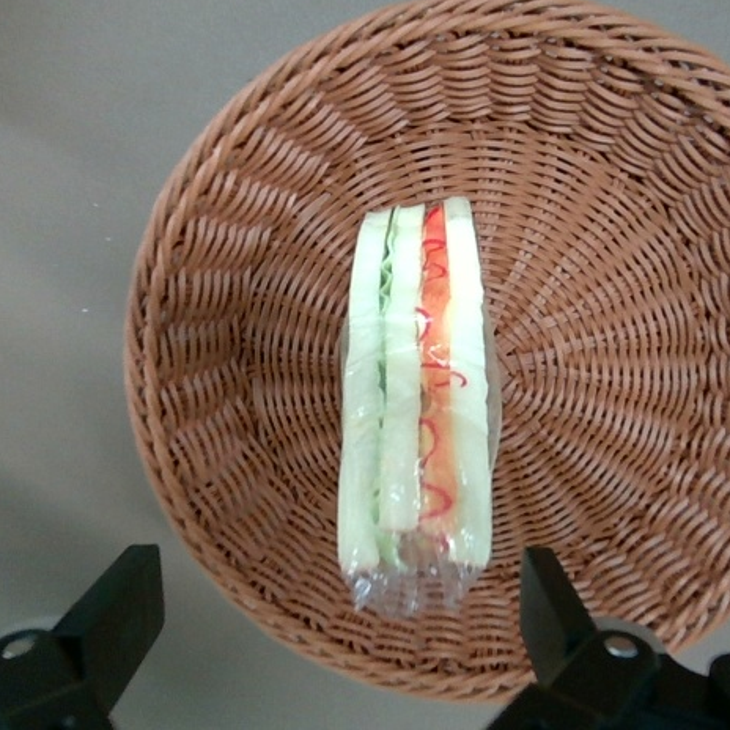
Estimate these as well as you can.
The sandwich right or left of gripper?
A. left
B. right
Answer: B
Can you confirm whether the basket @ (653, 291) is to the right of the gripper?
A. No
B. Yes
Answer: B
